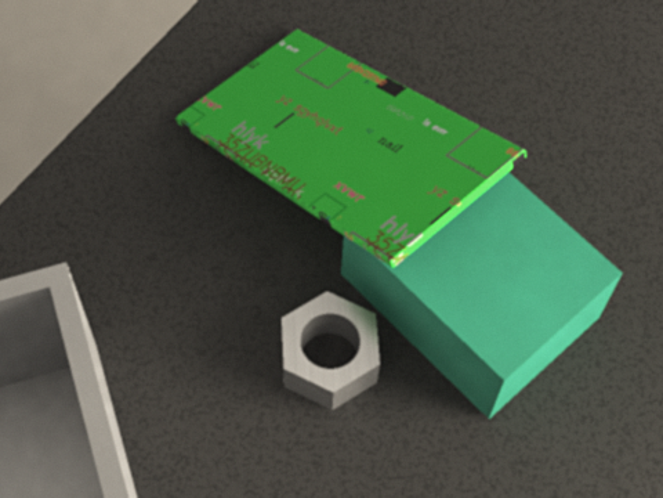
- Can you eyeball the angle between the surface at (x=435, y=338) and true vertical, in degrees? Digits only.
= 0
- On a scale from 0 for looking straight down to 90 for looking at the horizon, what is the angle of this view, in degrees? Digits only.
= 27
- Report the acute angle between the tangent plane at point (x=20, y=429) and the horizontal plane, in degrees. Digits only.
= 0
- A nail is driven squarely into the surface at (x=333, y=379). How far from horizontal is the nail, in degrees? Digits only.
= 90
